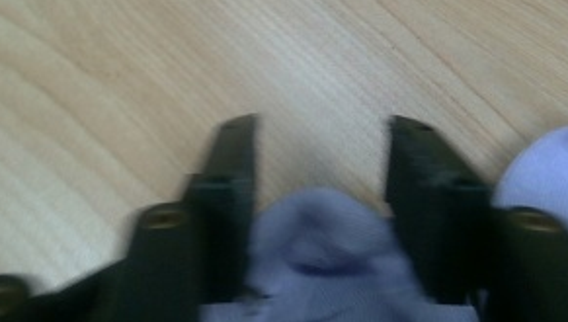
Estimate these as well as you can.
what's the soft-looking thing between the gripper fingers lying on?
a wood-grain surface
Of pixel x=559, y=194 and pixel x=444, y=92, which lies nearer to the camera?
Pixel x=559, y=194 is closer.
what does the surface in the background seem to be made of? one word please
wood
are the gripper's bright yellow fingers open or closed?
they're open, but black, not yellow
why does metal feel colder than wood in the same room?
metal conducts heat away from your hand faster than wood does.
